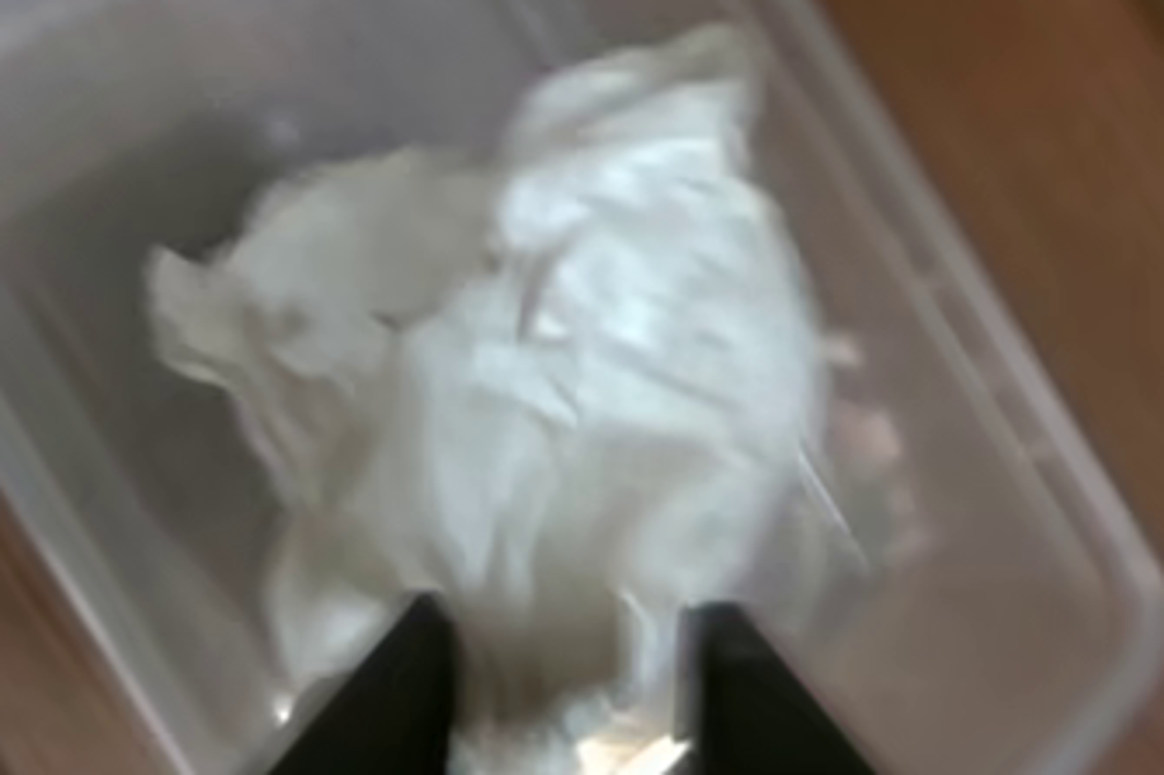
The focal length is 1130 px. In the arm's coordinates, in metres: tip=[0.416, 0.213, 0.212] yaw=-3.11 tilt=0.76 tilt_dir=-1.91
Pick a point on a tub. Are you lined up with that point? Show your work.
Tub: pixel (998, 425)
Where the gripper would land, going straight down: (304, 568)
Offset right in the picture ~ 0.140 m
Offset up in the picture ~ 0.034 m
Picture right, in the arm's axes = (cos(yaw), sin(yaw)) = (cos(-3.11), sin(-3.11)) = (-1.000, -0.032)
Picture up, in the arm's axes = (-sin(yaw), cos(yaw)) = (0.032, -1.000)
Move = offset right * picture right + offset up * picture up = 0.140 * (-1.000, -0.032) + 0.034 * (0.032, -1.000) = (-0.139, -0.038) m
Target = tip + move = (0.416, 0.213) + (-0.139, -0.038) = (0.277, 0.175) m
Length of the move = sqrt((-0.139)**2 + (-0.038)**2) = 0.144 m
Lined up (within 0.02 m)? 0.144 >= 0.02, so no
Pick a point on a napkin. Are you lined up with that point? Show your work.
Napkin: pixel (578, 321)
Where the gripper would land, going straight down: (304, 568)
Offset right in the picture ~ 0.004 m
Offset up in the picture ~ 0.030 m
Picture right, in the arm's axes = (cos(yaw), sin(yaw)) = (cos(-3.11), sin(-3.11)) = (-1.000, -0.032)
Picture up, in the arm's axes = (-sin(yaw), cos(yaw)) = (0.032, -1.000)
Move = offset right * picture right + offset up * picture up = 0.004 * (-1.000, -0.032) + 0.030 * (0.032, -1.000) = (-0.003, -0.030) m
Target = tip + move = (0.416, 0.213) + (-0.003, -0.030) = (0.413, 0.183) m
Length of the move = sqrt((-0.003)**2 + (-0.030)**2) = 0.030 m
Lined up (within 0.02 m)? 0.030 >= 0.02, so no
